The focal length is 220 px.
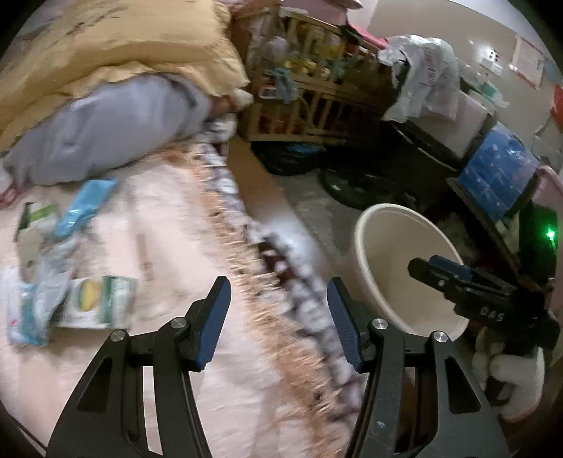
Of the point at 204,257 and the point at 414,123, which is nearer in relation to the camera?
the point at 204,257

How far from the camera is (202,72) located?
249 mm

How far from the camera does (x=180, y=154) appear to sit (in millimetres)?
284

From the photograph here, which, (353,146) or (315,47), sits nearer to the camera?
(315,47)

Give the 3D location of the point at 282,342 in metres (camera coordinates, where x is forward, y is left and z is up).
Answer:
(0.159, -0.003, -0.091)

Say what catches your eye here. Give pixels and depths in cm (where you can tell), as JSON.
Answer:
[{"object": "blue pack", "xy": [500, 176]}, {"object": "yellow pillow", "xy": [116, 42]}, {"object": "grey-blue pillow", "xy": [109, 127], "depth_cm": 19.1}, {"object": "blue wrapper", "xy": [86, 203]}, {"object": "green-white carton", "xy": [97, 305]}]

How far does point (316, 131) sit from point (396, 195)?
610mm

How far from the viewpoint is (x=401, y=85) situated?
66.4 cm

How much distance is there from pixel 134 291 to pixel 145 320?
1.32 inches

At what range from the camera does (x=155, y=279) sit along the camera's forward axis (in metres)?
0.18

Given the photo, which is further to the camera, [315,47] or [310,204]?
[310,204]

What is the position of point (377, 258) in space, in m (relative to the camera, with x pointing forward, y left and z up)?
(0.452, -0.223, -0.065)

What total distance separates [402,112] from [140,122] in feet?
3.05

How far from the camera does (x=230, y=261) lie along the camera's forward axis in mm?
210

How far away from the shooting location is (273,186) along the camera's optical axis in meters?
0.32

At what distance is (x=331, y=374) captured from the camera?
14.7 cm

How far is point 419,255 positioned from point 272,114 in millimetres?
816

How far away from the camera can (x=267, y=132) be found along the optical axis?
0.93m
